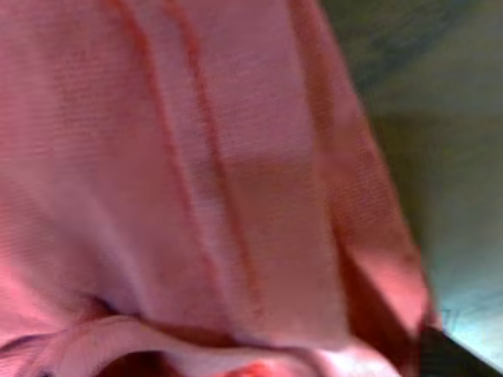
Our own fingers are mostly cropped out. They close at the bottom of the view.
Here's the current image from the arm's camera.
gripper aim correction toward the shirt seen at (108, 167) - 0.027 meters left, 0.046 meters up
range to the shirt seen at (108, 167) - 0.075 meters
